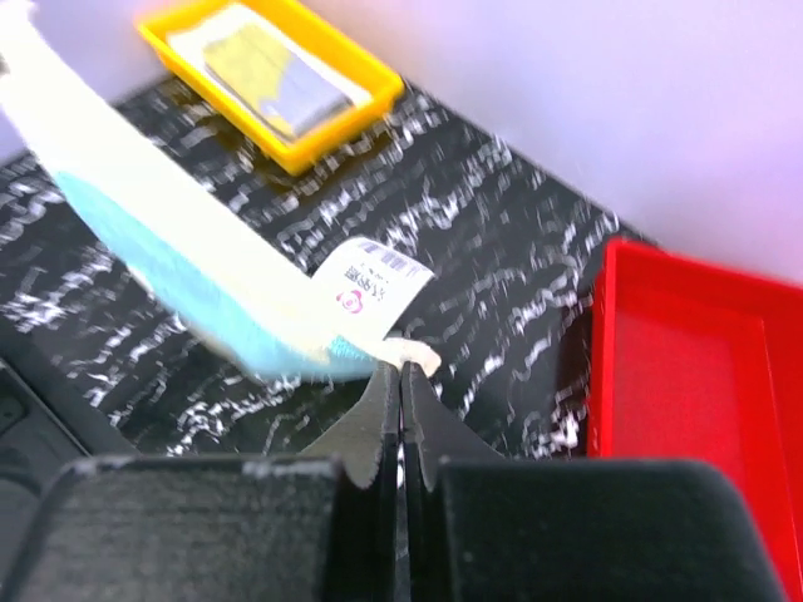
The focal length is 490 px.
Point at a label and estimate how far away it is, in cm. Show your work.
Location: (372, 281)
Opposite edges: (334, 251), (404, 307)
Apparent span = √((404 - 334)² + (307 - 251)²) = 90 px
Physical span ≈ 12.9 cm
Distance from the camera = focal length × physical span / apparent span = 490 × 12.9 / 90 = 70.2 cm
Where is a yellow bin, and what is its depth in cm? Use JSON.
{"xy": [299, 24], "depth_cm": 84.6}
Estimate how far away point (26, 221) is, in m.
0.663
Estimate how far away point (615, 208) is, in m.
0.779
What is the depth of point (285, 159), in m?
0.705
